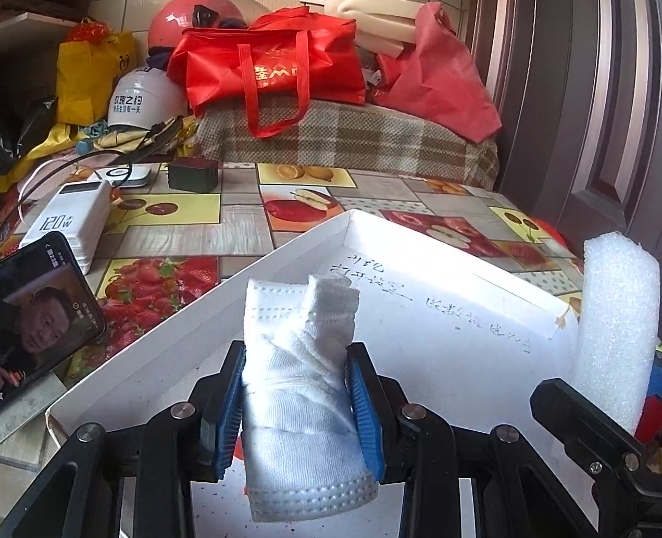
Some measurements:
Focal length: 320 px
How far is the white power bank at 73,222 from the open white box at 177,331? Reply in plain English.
approx 6.8 inches
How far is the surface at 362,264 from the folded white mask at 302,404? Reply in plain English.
approx 9.0 inches
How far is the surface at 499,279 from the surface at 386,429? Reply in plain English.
approx 9.8 inches
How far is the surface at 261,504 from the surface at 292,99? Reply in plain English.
approx 25.3 inches
